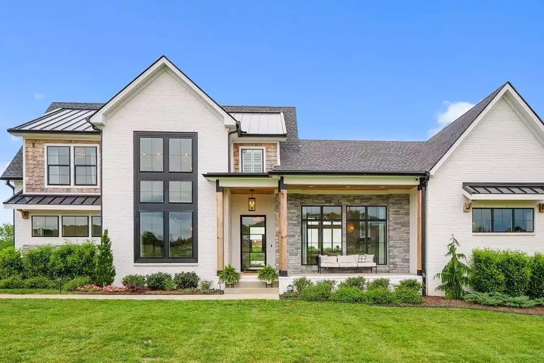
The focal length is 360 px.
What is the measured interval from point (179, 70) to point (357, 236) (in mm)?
9784

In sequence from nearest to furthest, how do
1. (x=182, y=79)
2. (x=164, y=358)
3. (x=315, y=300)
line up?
1. (x=164, y=358)
2. (x=315, y=300)
3. (x=182, y=79)

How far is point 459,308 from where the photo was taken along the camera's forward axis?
34.2 feet

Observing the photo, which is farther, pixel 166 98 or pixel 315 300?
pixel 166 98

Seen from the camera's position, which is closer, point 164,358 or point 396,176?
point 164,358

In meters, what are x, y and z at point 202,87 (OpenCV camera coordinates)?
(-2.64, -3.60, 13.99)

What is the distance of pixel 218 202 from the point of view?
13.6 m

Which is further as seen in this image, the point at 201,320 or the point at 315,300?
the point at 315,300

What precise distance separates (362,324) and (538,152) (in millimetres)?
9543

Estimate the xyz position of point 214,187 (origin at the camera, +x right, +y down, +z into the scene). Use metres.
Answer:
(-2.16, 0.23, 13.97)

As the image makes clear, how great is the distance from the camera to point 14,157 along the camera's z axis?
1763 centimetres

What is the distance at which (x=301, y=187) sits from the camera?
14650mm

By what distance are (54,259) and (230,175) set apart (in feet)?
23.8

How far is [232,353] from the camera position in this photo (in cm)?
645

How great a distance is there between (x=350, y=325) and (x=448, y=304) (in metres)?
4.52

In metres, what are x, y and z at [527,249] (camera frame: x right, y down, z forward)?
(8.95, 2.39, 12.33)

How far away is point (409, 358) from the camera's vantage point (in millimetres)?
6206

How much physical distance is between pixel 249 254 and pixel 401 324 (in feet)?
28.4

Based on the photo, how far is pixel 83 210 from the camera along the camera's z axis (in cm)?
1505

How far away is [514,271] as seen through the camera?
11.5 m

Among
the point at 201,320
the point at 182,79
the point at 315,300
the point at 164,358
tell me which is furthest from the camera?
the point at 182,79

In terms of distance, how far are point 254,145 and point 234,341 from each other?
9.52 metres

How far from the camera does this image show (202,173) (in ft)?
45.5
